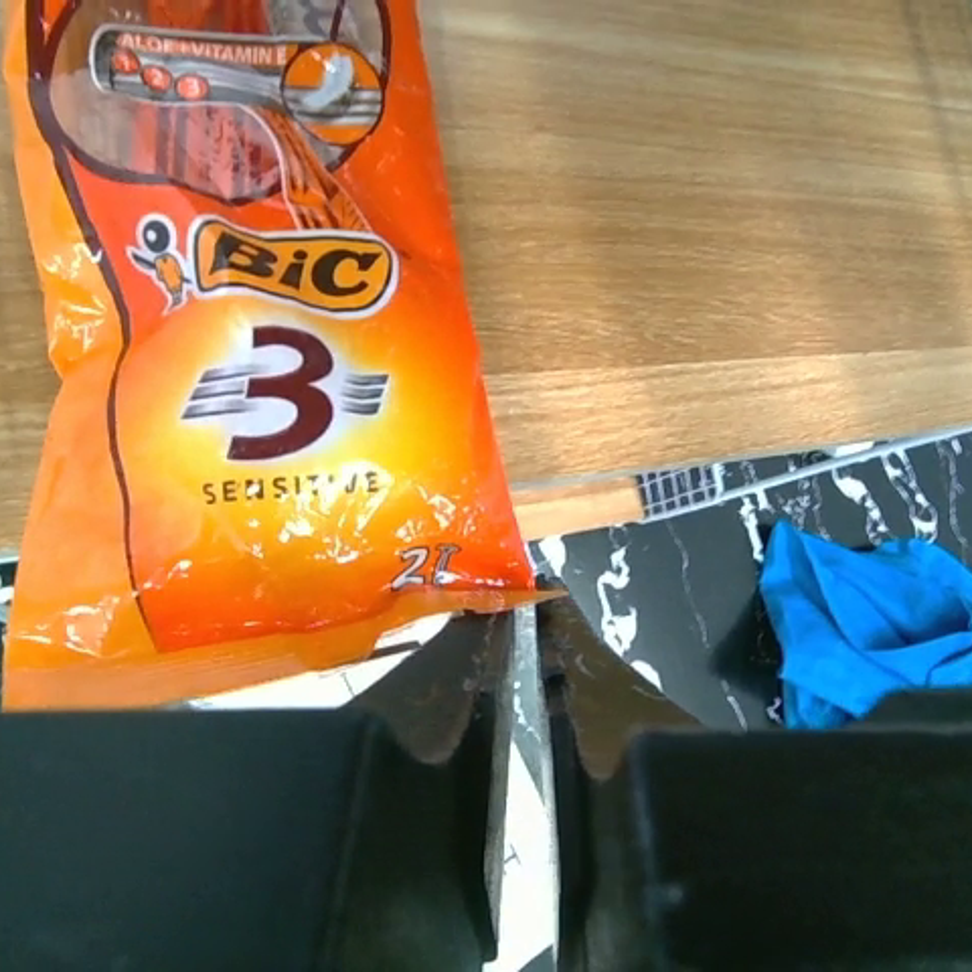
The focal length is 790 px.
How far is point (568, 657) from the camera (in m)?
0.098
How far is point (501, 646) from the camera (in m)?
0.102
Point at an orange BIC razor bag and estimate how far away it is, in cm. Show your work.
Pixel: (268, 491)
Opposite edges: (51, 354), (476, 354)
Size in the image = 476 - 51 = 425 px
Actual size ~ 6.1 cm
Distance = focal length * actual size / size in the image = 790 * 6.1 / 425 = 11.3 cm
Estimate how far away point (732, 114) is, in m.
0.197
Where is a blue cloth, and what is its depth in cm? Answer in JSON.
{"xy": [889, 618], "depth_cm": 50.1}
